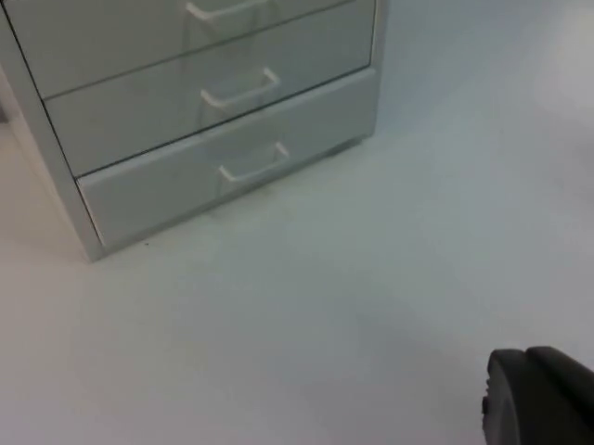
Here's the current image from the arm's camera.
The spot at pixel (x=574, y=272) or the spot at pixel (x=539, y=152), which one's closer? the spot at pixel (x=574, y=272)
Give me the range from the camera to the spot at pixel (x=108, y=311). about 49.8 cm
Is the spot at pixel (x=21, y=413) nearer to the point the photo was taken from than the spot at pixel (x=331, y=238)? yes
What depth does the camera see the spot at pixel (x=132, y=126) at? about 47.5 cm
